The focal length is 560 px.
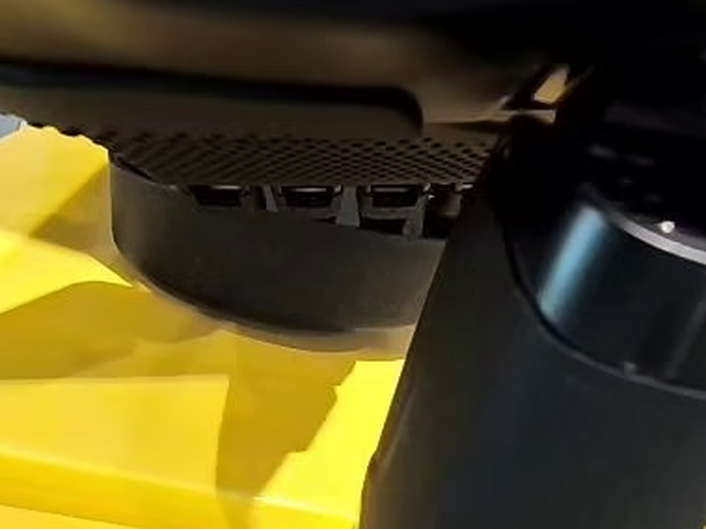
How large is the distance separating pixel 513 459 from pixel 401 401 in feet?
0.06

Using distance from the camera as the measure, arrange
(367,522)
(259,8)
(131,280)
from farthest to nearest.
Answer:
(131,280) > (367,522) > (259,8)

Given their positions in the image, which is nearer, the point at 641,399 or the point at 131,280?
the point at 641,399

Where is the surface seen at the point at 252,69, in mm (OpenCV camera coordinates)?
(-11, -21, 62)

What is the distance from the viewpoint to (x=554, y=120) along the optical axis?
68mm

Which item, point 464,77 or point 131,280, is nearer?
point 464,77

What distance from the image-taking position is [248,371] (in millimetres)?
151

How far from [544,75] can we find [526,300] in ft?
0.08

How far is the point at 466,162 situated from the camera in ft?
0.28

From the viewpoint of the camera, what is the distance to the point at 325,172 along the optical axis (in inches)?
3.60

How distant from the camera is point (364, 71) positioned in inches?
2.45

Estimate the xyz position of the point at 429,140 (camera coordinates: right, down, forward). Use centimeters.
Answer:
(1.1, -1.7, 7.8)

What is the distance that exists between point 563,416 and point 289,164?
0.06m

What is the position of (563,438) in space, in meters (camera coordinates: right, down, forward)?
(0.024, 0.020, 0.062)

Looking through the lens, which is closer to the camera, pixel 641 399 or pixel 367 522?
pixel 641 399

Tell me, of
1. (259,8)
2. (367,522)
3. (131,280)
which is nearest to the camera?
(259,8)

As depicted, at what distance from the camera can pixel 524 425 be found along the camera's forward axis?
0.209 ft

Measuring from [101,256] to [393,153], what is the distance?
0.15 metres

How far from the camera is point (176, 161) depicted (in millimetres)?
89

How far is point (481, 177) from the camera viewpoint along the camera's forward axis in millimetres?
72

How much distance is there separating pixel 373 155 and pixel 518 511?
5.2cm

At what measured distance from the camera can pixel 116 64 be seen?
2.40 inches

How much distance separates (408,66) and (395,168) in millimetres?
29
